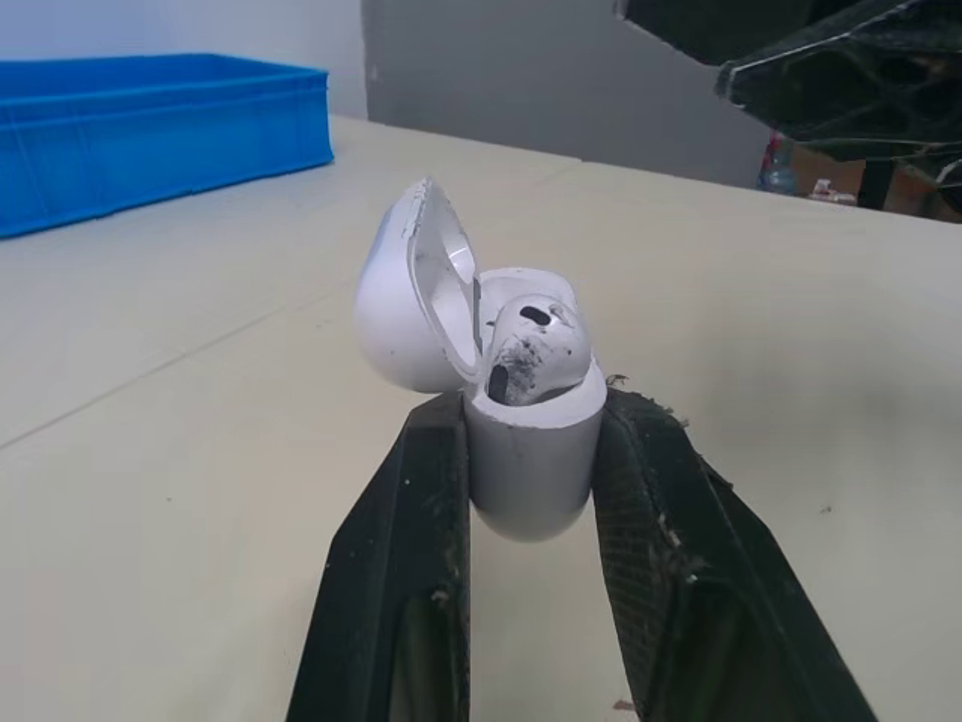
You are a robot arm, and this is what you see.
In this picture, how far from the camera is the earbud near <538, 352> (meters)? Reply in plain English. The camera sees the earbud near <538, 352> at a depth of 0.077 meters.
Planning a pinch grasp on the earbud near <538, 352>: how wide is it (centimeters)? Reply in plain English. In reality, the earbud near <538, 352> is 1.4 centimeters wide.
